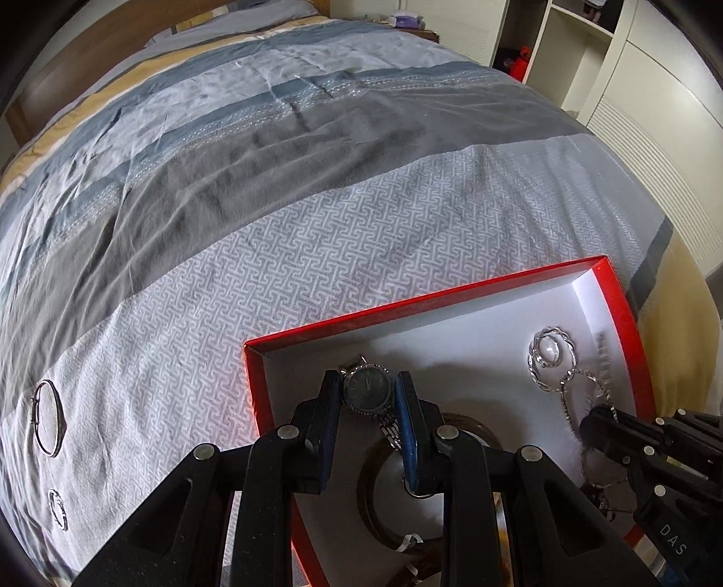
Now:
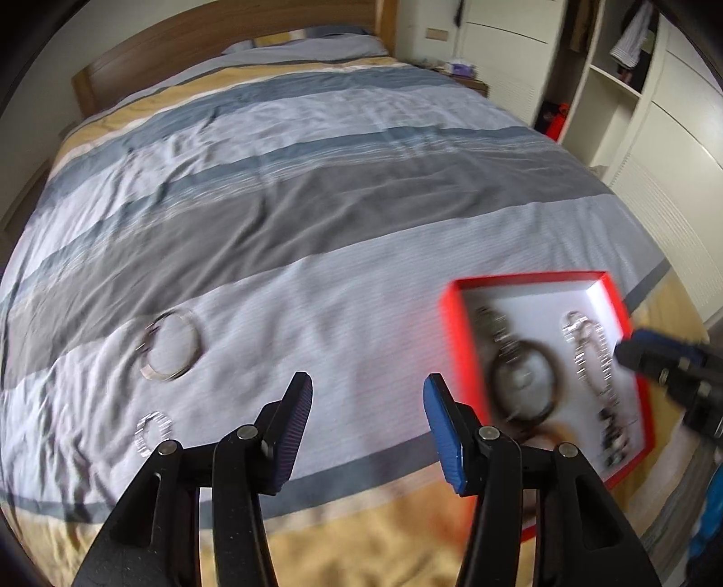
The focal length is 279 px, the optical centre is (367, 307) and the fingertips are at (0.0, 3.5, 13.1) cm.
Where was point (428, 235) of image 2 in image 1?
[274, 229]
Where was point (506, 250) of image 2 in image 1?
[419, 232]
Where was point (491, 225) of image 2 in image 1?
[394, 190]
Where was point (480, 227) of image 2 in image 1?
[371, 197]
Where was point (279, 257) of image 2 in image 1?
[104, 304]
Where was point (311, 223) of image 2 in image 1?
[141, 245]
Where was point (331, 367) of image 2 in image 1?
[149, 461]
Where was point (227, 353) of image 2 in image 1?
[77, 433]
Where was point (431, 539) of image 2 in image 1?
out of view
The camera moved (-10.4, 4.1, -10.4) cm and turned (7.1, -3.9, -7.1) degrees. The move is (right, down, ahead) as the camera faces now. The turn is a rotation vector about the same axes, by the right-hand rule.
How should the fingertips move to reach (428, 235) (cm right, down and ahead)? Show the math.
Same point in image 1: (274, 229)
Lens distortion: small
With the camera's turn undone = (274, 229) rotated by (-7.1, 3.9, 7.1) degrees = (305, 257)
Parallax in x = 305 - 428 = -123 px
Pixels from centre = 305 - 367 = -62 px
Depth = (focal length · move right - pixels from centre · move ahead) / parallax = (279 · (-10.4) - (-62) · (-10.4)) / (-123) = (-2901.6 - 644.8) / (-123) = -3546.4 / (-123) = 28.8 cm
Right of the camera ≈ 6.5 cm
Down from the camera ≈ -7.8 cm
From the fingertips = (right, down, depth) - fingertips = (6.5, -7.8, 28.8) - (0.0, 3.5, 13.1) = (6.5, -11.3, 15.7) cm
Between the fingers? no
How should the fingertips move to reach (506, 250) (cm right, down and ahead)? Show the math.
Same point in image 1: (419, 232)
Lens distortion: too large to triangulate
Depth by eye ≈ 27.0 cm
Right of the camera ≈ 15.0 cm
Down from the camera ≈ -6.1 cm
From the fingertips = (right, down, depth) - fingertips = (15.0, -6.1, 27.0) - (0.0, 3.5, 13.1) = (15.0, -9.6, 13.9) cm
Between the fingers? no
